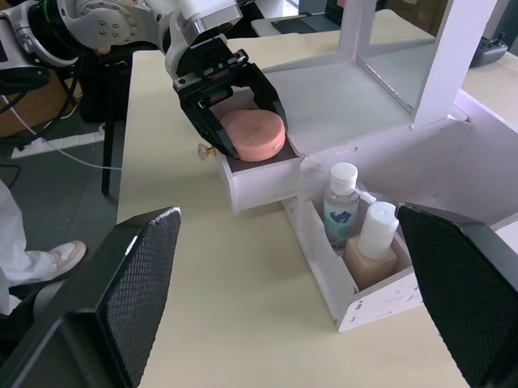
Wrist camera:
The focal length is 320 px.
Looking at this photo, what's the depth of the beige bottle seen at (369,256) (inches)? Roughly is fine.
10 in

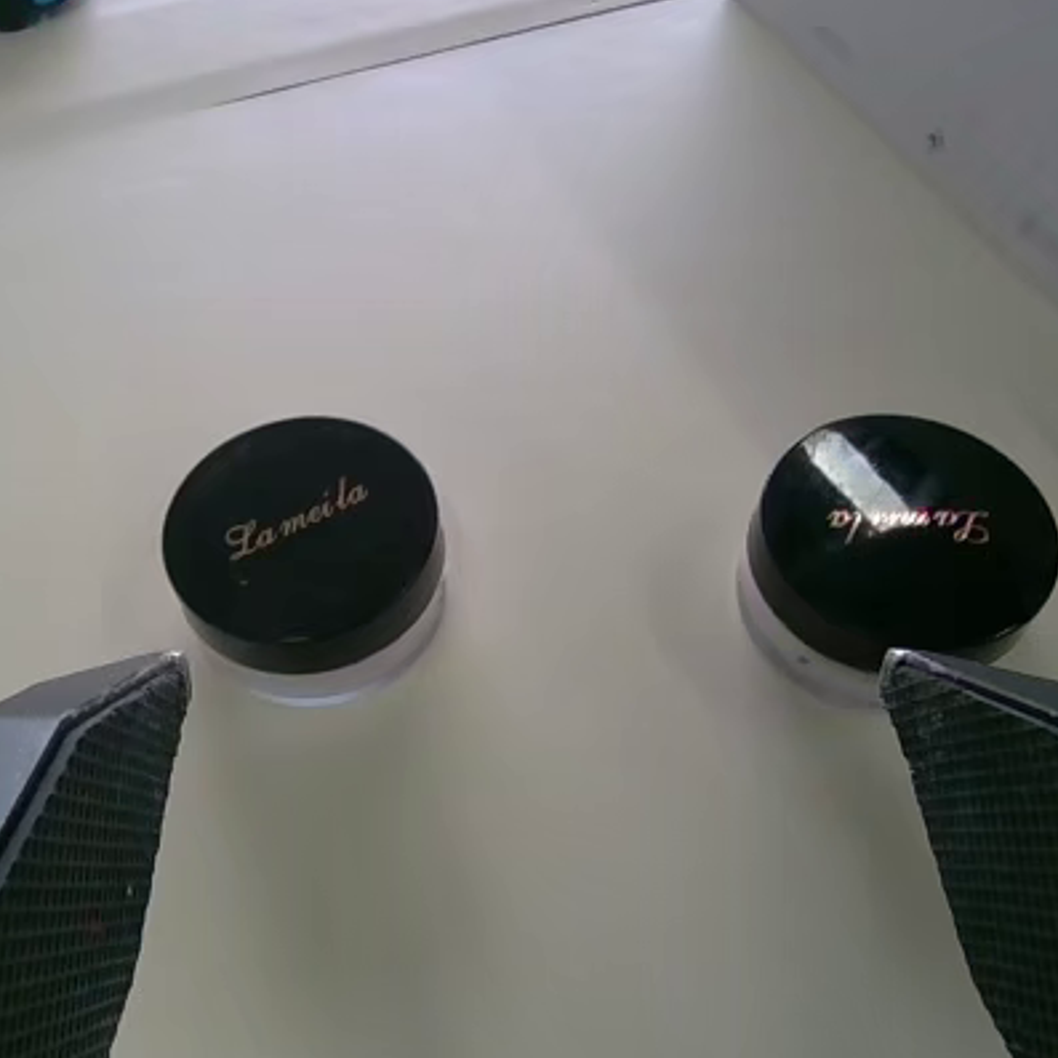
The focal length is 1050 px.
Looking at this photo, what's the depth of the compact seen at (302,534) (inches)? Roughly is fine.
7 in

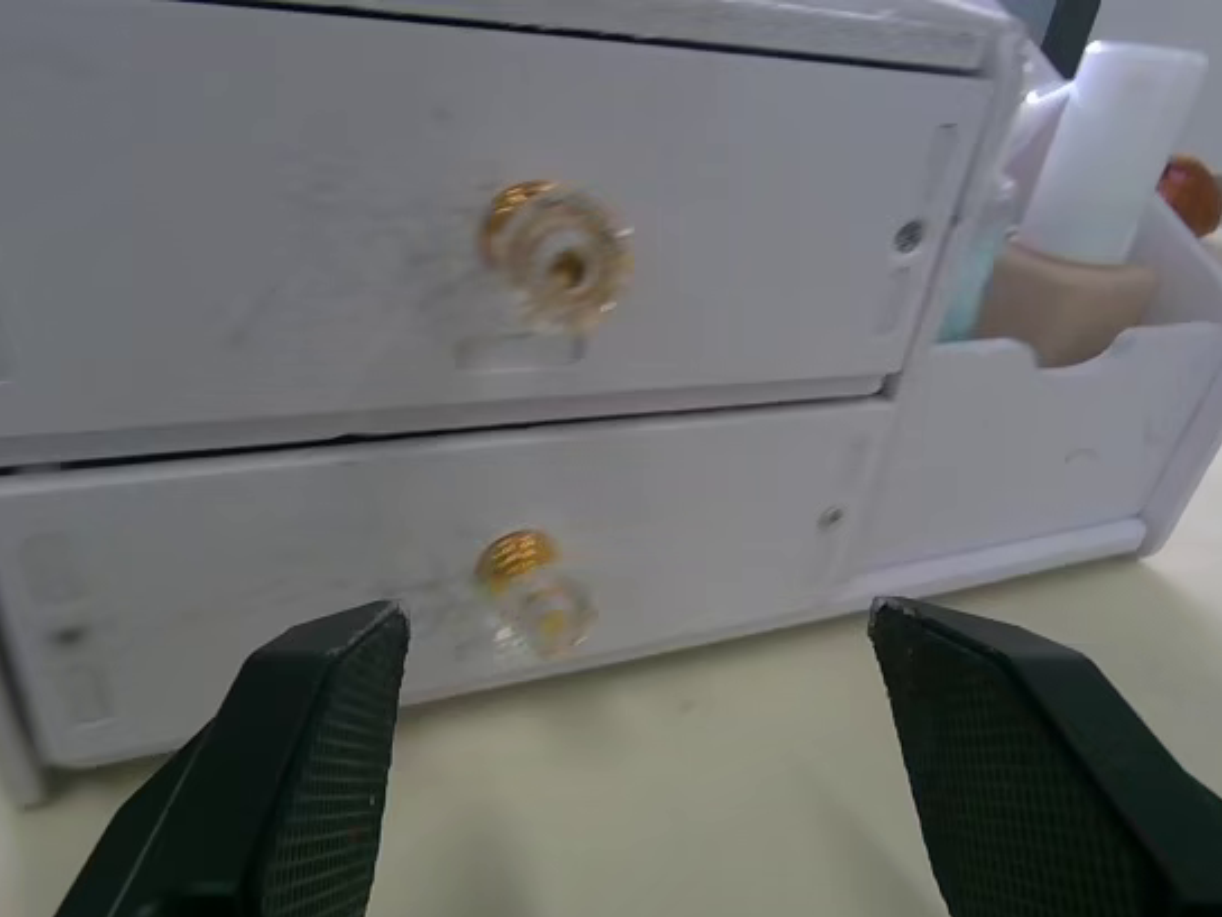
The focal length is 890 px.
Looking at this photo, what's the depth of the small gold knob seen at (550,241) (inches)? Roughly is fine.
5 in

